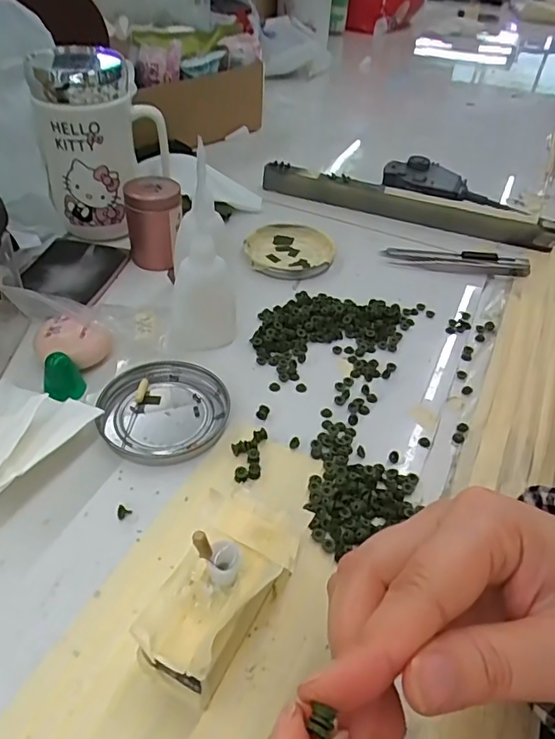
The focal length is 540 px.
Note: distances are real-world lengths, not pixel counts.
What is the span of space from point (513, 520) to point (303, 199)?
17.89 inches

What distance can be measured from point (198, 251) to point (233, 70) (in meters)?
0.410

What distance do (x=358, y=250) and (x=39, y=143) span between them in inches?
11.22

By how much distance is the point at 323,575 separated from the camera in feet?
0.873

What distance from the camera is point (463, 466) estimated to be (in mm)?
319

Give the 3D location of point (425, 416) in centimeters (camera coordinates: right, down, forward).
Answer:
(9.6, 3.0, 35.0)

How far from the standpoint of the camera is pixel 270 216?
53.6 centimetres

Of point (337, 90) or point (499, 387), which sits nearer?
point (499, 387)

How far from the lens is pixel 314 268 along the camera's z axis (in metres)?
0.459

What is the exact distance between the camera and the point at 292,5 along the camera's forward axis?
0.960 m

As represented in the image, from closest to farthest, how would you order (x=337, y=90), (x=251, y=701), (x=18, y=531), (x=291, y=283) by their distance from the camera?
(x=251, y=701), (x=18, y=531), (x=291, y=283), (x=337, y=90)

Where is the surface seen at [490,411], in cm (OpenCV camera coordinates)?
(13.8, 2.7, 34.8)

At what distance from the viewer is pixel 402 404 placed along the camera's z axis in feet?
1.175

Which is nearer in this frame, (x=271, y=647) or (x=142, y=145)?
(x=271, y=647)

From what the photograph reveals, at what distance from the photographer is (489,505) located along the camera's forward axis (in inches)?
7.04

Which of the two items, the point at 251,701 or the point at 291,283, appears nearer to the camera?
the point at 251,701

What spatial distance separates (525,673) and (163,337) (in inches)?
10.90

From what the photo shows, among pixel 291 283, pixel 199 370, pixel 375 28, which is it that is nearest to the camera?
pixel 199 370

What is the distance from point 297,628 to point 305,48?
0.921 meters

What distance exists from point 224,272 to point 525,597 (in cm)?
26.3

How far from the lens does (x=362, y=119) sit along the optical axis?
97.0 centimetres

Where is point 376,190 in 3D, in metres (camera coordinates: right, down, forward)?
(0.100, -0.179, 0.539)

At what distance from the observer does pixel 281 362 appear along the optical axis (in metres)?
0.377
